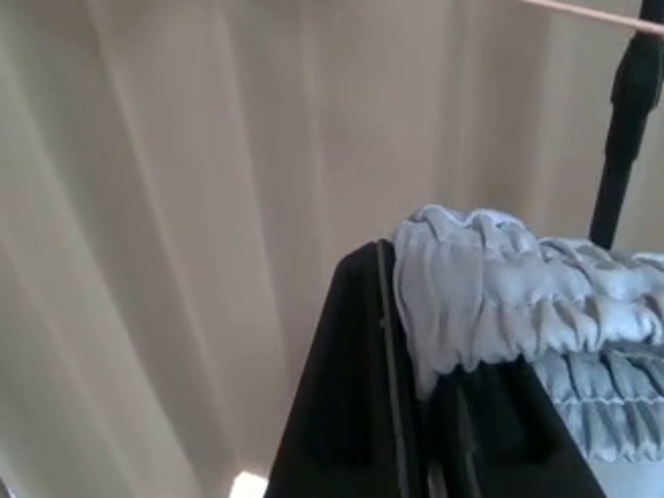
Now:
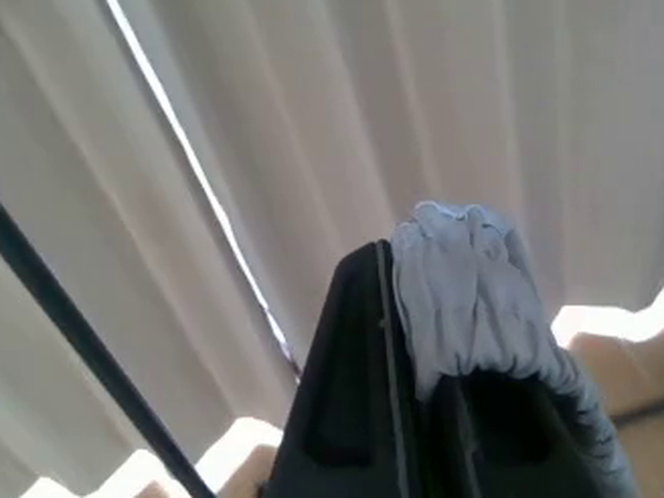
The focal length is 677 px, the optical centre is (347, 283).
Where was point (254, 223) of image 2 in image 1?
out of view
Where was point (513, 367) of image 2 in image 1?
on the gripper
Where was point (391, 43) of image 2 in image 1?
[137, 204]
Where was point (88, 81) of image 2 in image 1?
out of view
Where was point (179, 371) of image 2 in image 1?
out of view
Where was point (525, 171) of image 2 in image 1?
[287, 326]
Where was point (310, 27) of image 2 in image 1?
[38, 190]
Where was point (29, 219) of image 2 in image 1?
out of view
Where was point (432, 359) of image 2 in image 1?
on the gripper
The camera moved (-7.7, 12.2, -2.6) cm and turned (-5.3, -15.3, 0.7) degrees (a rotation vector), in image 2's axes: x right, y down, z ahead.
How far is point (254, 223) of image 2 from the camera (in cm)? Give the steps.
In image 1: out of view, so can't triangulate
Estimated depth ≈ 86.4 cm
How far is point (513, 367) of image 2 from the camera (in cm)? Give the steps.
In image 1: it moves with the camera, so can't triangulate
Estimated depth ≈ 9.6 cm
